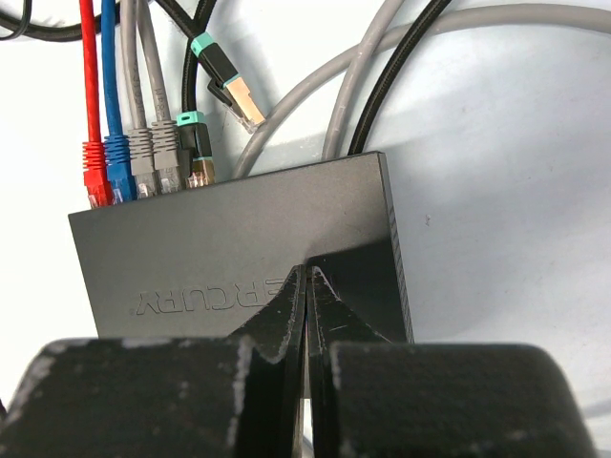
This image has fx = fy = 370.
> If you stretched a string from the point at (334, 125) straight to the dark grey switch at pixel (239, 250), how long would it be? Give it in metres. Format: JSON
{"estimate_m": 0.067}
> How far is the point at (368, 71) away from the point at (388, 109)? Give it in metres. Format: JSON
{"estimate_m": 0.018}
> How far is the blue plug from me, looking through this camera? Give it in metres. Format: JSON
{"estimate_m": 0.180}
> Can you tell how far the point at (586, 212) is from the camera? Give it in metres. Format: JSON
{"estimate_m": 0.148}
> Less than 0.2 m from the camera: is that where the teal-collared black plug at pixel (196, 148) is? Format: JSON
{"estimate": true}
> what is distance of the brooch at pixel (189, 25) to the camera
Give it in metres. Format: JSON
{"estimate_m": null}
